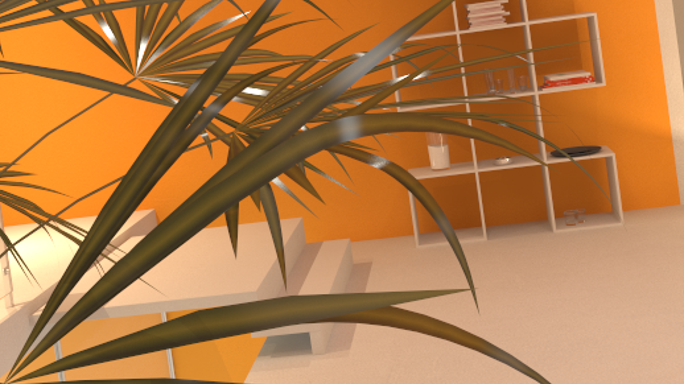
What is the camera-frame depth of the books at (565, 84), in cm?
672.5
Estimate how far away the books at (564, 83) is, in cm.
672.7
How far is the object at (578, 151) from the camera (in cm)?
678.4
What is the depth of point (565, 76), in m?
6.707
